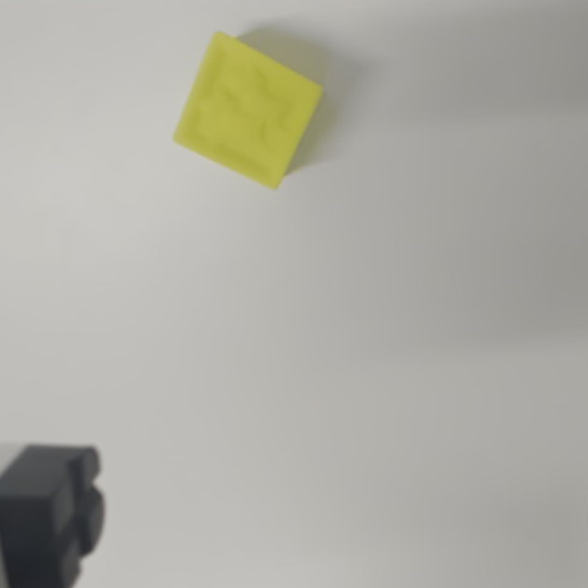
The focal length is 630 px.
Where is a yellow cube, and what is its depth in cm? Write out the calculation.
Location: (249, 111)
Opposite edges: (194, 85), (301, 136)
Span in the image = sqrt((301 - 194)^2 + (136 - 85)^2) = 119 px
True span: about 5.3 cm
Depth = focal length * true span / span in the image = 630 * 5.3 / 119 = 28.1 cm
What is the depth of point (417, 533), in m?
0.435
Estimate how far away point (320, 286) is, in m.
0.376
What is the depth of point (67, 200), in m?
0.353
